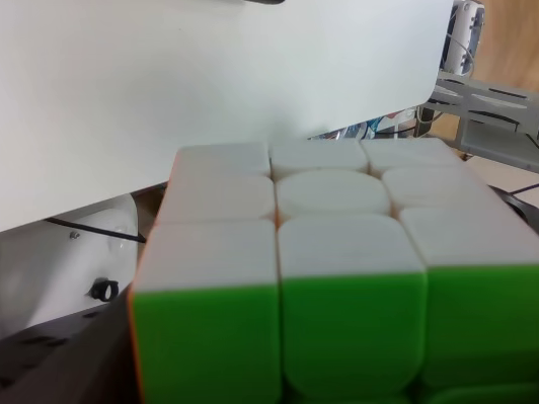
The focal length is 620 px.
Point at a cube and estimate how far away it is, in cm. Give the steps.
Position in the image: (353, 287)
Opposite edges: (282, 309), (425, 303)
Span in pixels = sqrt((425 - 282)^2 + (309 - 303)^2) = 143 px
True span ≈ 1.7 cm
Depth = focal length * true span / span in pixels = 620 * 1.7 / 143 = 7.4 cm
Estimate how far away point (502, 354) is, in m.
0.081
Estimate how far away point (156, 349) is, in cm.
7.3
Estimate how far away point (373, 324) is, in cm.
7.6
